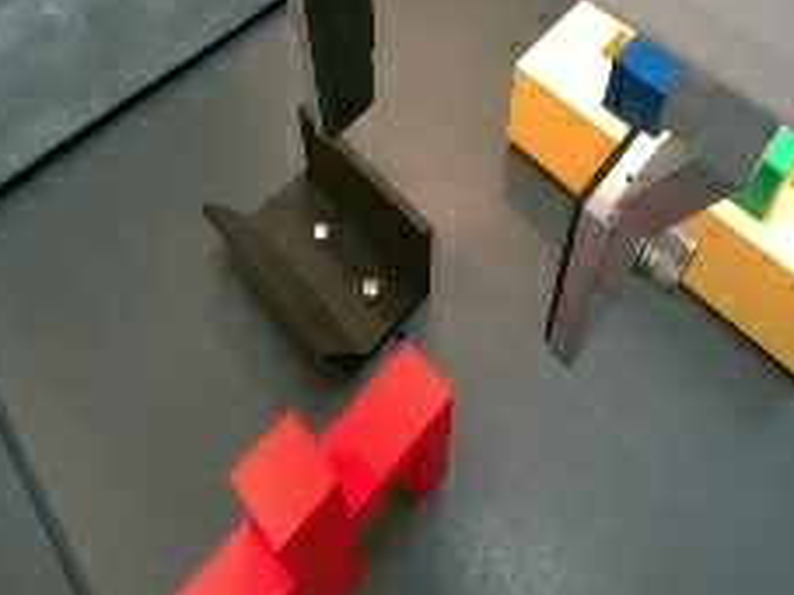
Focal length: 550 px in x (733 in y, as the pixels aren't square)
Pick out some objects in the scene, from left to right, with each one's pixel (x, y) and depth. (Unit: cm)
- black metal bracket: [337, 253]; 36.5 cm
- red block: [400, 425]; 24.7 cm
- yellow wooden block: [561, 120]; 37.0 cm
- blue block: [641, 78]; 32.7 cm

